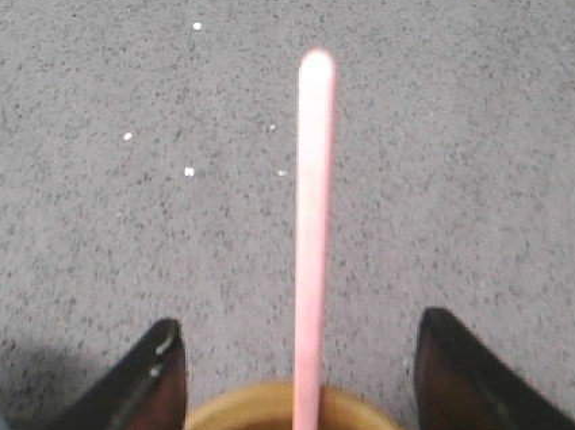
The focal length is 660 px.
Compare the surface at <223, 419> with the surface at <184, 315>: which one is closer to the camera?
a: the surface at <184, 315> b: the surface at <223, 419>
b: the surface at <223, 419>
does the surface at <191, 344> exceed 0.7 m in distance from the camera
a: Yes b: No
b: No
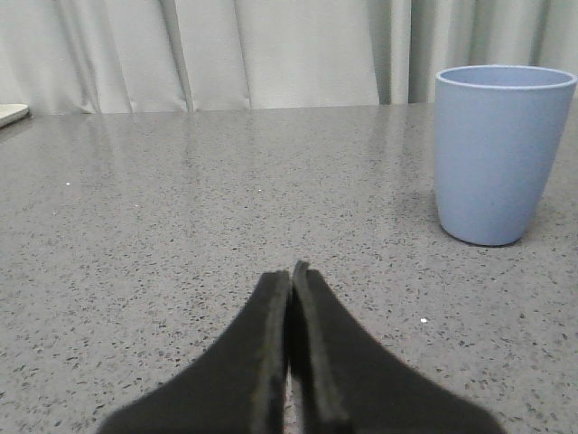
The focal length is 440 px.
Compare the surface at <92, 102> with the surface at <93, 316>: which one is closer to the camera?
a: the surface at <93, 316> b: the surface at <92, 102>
a: the surface at <93, 316>
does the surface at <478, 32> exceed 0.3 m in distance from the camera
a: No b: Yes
b: Yes
